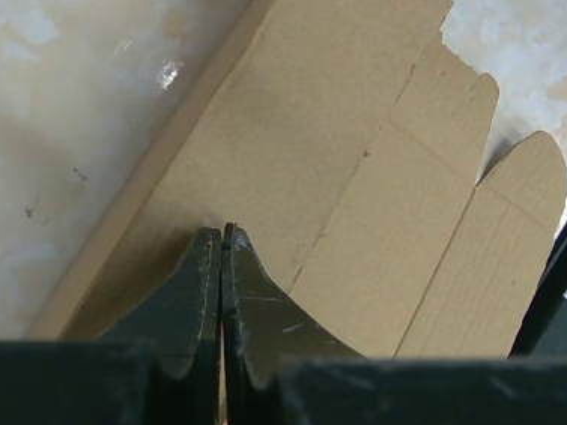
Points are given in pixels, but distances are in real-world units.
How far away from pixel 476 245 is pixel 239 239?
0.613 feet

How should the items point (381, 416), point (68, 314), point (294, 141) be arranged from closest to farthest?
1. point (381, 416)
2. point (68, 314)
3. point (294, 141)

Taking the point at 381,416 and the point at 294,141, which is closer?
the point at 381,416

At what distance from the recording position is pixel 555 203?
0.998ft

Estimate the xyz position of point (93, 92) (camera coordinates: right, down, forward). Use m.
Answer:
(-0.075, -0.047, 0.223)

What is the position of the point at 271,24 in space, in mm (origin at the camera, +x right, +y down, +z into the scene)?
(-3, -50, 155)

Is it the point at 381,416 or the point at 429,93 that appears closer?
the point at 381,416

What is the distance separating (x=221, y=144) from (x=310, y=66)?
3.6 cm

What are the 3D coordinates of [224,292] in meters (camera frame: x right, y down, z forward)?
(-0.010, 0.014, 0.102)

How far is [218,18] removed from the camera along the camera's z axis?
0.245 m

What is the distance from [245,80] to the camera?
5.96 inches

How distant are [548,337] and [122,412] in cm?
31.2

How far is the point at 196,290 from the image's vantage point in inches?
3.97

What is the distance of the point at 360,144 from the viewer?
0.173 metres

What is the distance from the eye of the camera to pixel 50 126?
21.6 cm

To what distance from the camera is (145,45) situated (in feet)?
0.761

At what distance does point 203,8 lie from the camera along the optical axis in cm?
24.2

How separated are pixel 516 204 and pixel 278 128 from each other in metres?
0.183

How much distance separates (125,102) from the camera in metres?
0.228

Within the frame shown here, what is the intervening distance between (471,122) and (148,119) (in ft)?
0.511

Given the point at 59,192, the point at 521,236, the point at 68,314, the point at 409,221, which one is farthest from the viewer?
the point at 521,236

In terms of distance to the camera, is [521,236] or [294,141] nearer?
[294,141]

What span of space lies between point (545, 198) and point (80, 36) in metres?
0.231
